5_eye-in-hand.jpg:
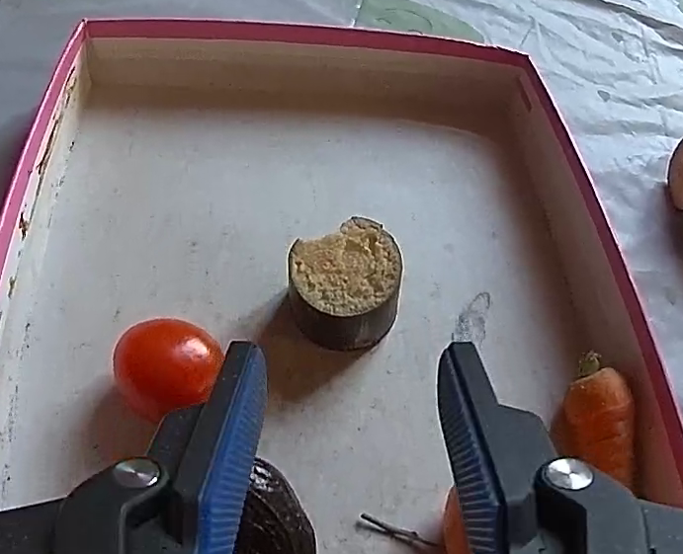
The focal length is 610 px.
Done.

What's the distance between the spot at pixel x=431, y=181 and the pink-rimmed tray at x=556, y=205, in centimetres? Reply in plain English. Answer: distance from the spot at pixel x=431, y=181 to the pink-rimmed tray at x=556, y=205 is roughly 4.9 cm
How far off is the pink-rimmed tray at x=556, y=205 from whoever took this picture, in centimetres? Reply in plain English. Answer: The distance between the lens and the pink-rimmed tray at x=556, y=205 is 21.6 cm.
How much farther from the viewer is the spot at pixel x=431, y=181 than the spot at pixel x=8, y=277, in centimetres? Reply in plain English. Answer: Behind the spot at pixel x=8, y=277, at a greater camera distance, sits the spot at pixel x=431, y=181, by 6.8 cm.
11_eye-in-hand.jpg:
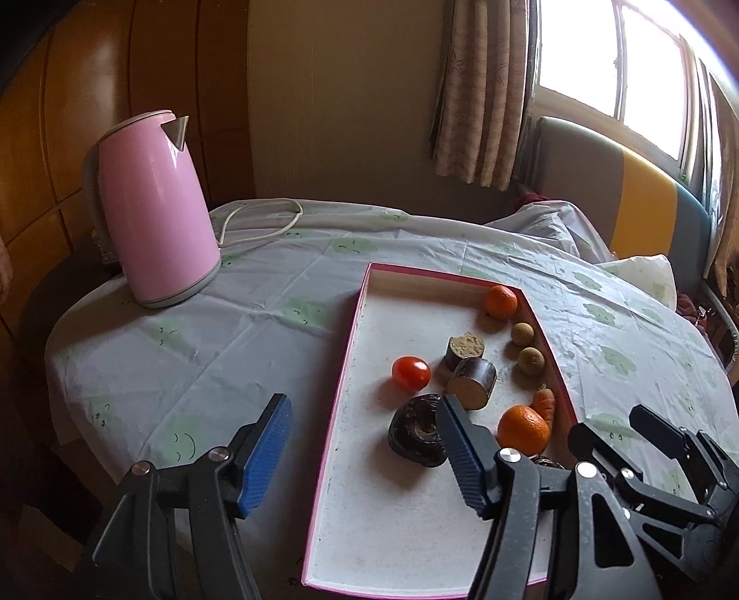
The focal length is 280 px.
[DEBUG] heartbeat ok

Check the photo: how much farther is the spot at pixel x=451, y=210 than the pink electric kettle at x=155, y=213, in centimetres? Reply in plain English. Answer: The range offset of the spot at pixel x=451, y=210 beyond the pink electric kettle at x=155, y=213 is 95.9 cm.
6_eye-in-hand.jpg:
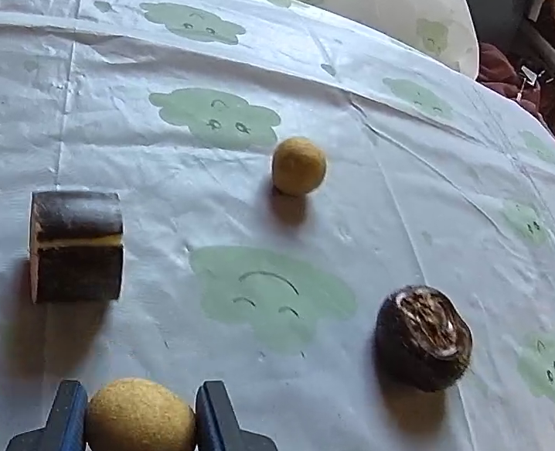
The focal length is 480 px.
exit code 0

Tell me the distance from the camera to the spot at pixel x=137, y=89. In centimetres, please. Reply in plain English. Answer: The spot at pixel x=137, y=89 has a depth from the camera of 21.8 cm.
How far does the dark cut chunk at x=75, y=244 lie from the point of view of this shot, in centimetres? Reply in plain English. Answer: The range from the camera to the dark cut chunk at x=75, y=244 is 11.9 cm.
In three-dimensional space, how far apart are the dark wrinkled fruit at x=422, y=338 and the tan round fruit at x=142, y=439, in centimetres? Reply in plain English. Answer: A string stretched from the dark wrinkled fruit at x=422, y=338 to the tan round fruit at x=142, y=439 would measure 11.4 cm.
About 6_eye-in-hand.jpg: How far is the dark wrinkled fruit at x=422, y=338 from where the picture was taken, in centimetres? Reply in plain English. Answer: Along the camera's viewing axis, the dark wrinkled fruit at x=422, y=338 is 17.3 cm out.
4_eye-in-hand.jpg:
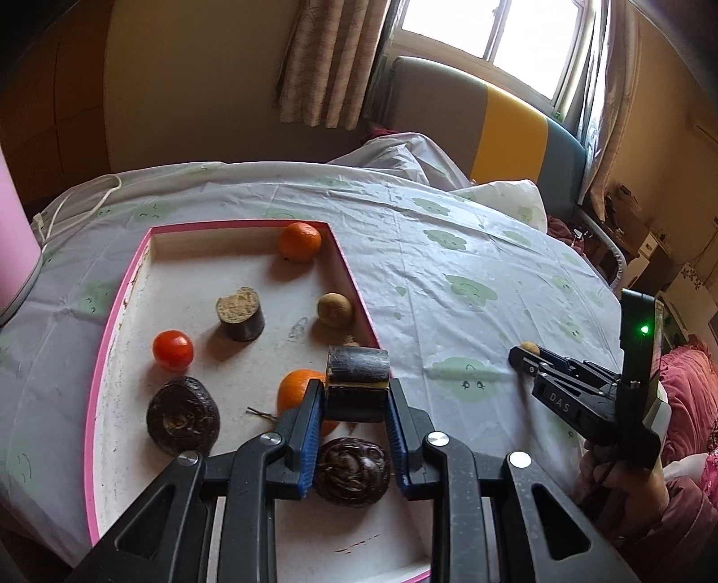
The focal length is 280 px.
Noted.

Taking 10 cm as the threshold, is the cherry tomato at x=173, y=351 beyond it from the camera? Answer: yes
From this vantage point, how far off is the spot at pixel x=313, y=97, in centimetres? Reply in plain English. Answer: Seen from the camera, the spot at pixel x=313, y=97 lies at a depth of 76.0 cm.
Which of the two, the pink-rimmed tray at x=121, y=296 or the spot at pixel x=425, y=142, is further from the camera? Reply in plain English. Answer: Out of the pink-rimmed tray at x=121, y=296 and the spot at pixel x=425, y=142, the one further from the camera is the spot at pixel x=425, y=142.
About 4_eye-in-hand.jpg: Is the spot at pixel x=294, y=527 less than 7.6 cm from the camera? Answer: no
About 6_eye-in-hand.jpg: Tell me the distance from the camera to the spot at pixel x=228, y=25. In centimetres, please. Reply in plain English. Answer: The z-distance from the camera to the spot at pixel x=228, y=25 is 29.6 cm.
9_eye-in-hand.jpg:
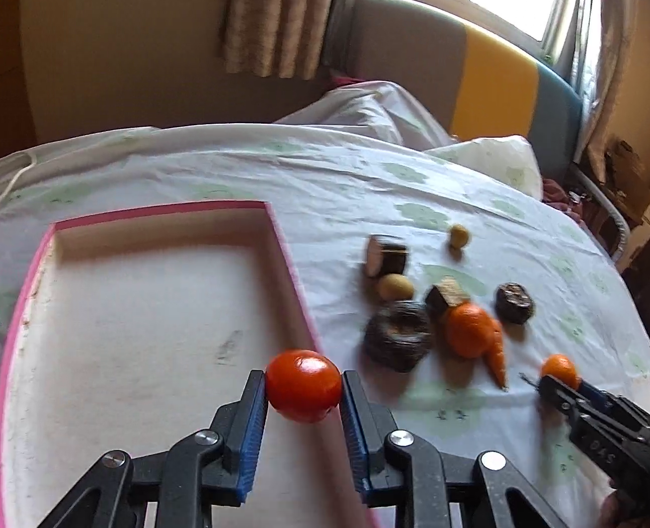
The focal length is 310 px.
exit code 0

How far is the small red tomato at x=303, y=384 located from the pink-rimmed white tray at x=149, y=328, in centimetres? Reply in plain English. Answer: A straight line from the small red tomato at x=303, y=384 to the pink-rimmed white tray at x=149, y=328 would be 12.9 cm long.
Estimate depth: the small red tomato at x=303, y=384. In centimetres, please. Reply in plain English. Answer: The small red tomato at x=303, y=384 sits 9.6 cm from the camera.
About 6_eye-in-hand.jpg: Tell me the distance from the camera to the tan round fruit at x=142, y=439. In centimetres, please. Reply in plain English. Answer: The tan round fruit at x=142, y=439 is at a depth of 9.8 cm.
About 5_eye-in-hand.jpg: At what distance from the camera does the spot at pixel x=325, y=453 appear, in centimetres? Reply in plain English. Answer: From the look of it, the spot at pixel x=325, y=453 is 16.4 cm from the camera.
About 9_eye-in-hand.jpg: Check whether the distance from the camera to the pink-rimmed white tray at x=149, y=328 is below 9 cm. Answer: no
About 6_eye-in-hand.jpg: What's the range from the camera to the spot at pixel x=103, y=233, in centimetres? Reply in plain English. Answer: From the look of it, the spot at pixel x=103, y=233 is 12.4 cm from the camera.
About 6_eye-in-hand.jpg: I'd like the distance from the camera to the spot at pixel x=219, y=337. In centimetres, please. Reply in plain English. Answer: From where the picture was taken, the spot at pixel x=219, y=337 is about 15.7 cm away.
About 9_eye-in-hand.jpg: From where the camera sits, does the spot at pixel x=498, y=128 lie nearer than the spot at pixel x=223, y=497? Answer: no
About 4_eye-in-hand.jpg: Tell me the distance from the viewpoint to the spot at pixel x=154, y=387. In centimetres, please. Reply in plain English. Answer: The spot at pixel x=154, y=387 has a depth from the camera of 14.6 cm.
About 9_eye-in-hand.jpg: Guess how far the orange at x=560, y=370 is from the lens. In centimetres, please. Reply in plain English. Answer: From the look of it, the orange at x=560, y=370 is 18.3 cm from the camera.
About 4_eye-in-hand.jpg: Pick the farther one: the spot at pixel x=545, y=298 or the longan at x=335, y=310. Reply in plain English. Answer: Seen from the camera, of the spot at pixel x=545, y=298 and the longan at x=335, y=310 the further one is the spot at pixel x=545, y=298.
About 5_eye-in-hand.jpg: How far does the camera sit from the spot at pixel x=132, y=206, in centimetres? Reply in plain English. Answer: Measured from the camera, the spot at pixel x=132, y=206 is 19.8 cm away.
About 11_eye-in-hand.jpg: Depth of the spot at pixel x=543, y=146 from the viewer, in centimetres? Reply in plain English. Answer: Looking through the camera, the spot at pixel x=543, y=146 is about 76.9 cm away.
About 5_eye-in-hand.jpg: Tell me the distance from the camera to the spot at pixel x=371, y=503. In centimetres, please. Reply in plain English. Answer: In camera coordinates, the spot at pixel x=371, y=503 has a depth of 15.8 cm.
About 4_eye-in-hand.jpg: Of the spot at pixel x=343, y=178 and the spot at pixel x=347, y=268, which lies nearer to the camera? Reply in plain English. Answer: The nearer to the camera, of the spot at pixel x=343, y=178 and the spot at pixel x=347, y=268, is the spot at pixel x=347, y=268.
